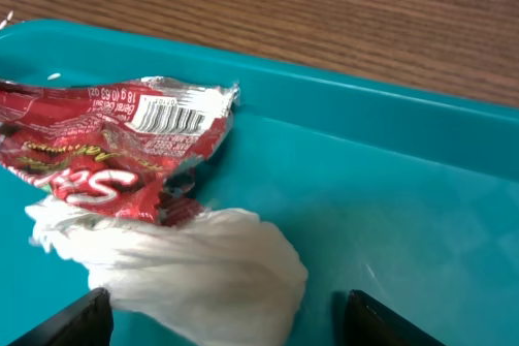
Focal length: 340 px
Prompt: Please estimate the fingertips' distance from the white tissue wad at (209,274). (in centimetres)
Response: 1.1cm.

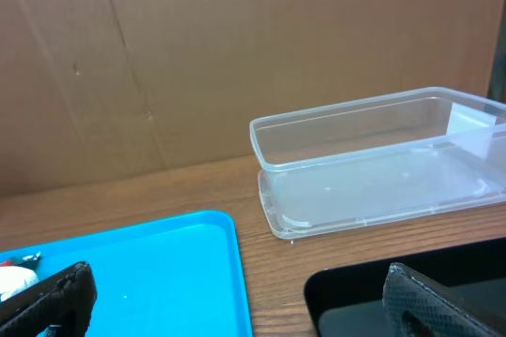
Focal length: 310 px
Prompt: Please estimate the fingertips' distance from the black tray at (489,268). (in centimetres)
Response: 30.0cm.

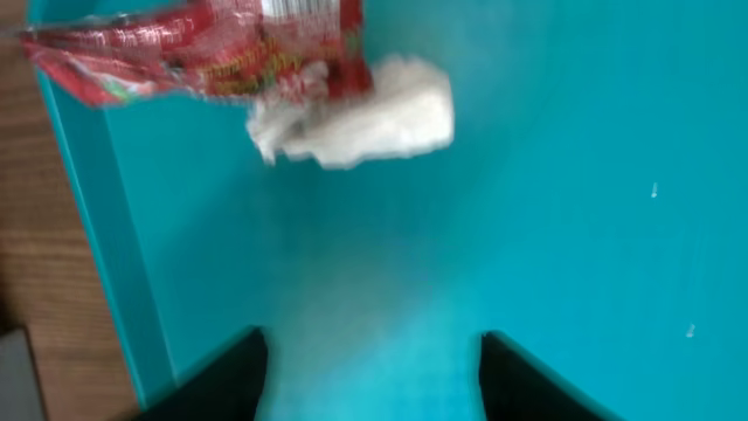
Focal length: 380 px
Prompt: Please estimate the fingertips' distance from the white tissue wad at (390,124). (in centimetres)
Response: 8.1cm.

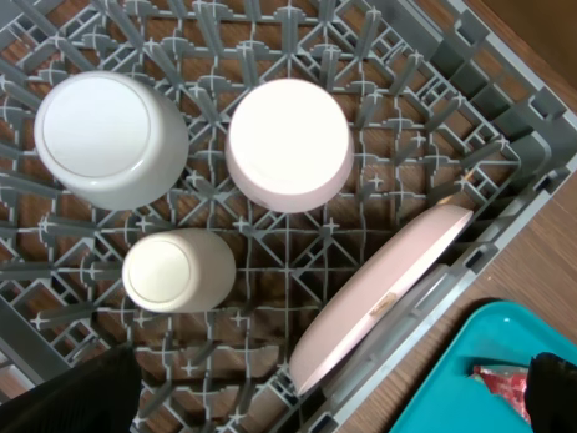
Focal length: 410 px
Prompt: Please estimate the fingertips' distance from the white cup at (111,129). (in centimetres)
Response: 30.0cm.

